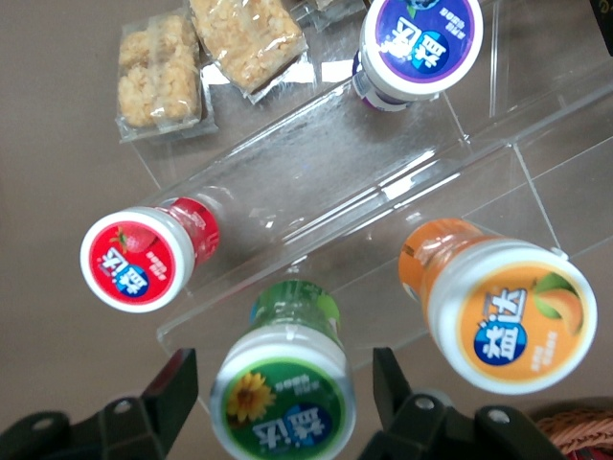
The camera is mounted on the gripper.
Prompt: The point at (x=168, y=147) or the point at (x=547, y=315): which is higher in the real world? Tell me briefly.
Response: It's the point at (x=547, y=315).

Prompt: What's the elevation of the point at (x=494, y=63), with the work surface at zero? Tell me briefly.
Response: Its height is 0 mm.

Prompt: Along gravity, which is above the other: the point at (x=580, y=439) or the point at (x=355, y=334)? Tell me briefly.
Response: The point at (x=355, y=334) is higher.

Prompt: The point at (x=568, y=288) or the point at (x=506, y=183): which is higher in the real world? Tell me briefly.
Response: The point at (x=568, y=288) is higher.

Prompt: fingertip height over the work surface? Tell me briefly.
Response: I'd estimate 208 mm.

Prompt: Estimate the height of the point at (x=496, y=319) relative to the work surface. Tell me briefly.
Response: It's 232 mm up.

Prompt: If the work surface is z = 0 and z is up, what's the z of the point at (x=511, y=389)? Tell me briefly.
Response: It's 231 mm up.

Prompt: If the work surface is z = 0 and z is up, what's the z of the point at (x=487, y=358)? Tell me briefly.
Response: It's 231 mm up.

